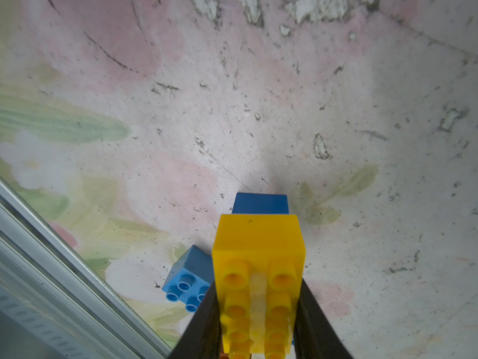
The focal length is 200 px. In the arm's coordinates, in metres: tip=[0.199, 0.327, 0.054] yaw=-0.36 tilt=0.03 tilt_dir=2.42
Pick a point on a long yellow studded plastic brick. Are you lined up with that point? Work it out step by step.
Long yellow studded plastic brick: pixel (258, 239)
Spot straight below the gripper: (255, 291)
Error right in the picture: about 0.001 m
Error up in the picture: about 0.035 m
Picture right, in the arm's axes = (cos(yaw), sin(yaw)) = (cos(-0.36), sin(-0.36)) = (0.936, -0.352)
Picture up, in the arm's axes = (-sin(yaw), cos(yaw)) = (0.352, 0.936)
Move = error right * picture right + error up * picture up = 0.001 * (0.936, -0.352) + 0.035 * (0.352, 0.936) = (0.013, 0.032) m
Goal = tip + move = (0.199, 0.327) + (0.013, 0.032) = (0.212, 0.359) m
Distance to move = sqrt(0.013^2 + 0.032^2) = 0.035 m
Lined up (within 0.02 m)? 0.035 >= 0.02, so no
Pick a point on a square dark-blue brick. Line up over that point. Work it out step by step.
Square dark-blue brick: pixel (260, 203)
Spot straight below the gripper: (255, 291)
Error right in the picture: about 0.002 m
Error up in the picture: about 0.021 m
Picture right, in the arm's axes = (cos(yaw), sin(yaw)) = (cos(-0.36), sin(-0.36)) = (0.936, -0.352)
Picture up, in the arm's axes = (-sin(yaw), cos(yaw)) = (0.352, 0.936)
Move = error right * picture right + error up * picture up = 0.002 * (0.936, -0.352) + 0.021 * (0.352, 0.936) = (0.009, 0.019) m
Goal = tip + move = (0.199, 0.327) + (0.009, 0.019) = (0.208, 0.346) m
Distance to move = sqrt(0.009^2 + 0.019^2) = 0.021 m
Lined up to begin with (within 0.02 m)? 0.021 >= 0.02, so no
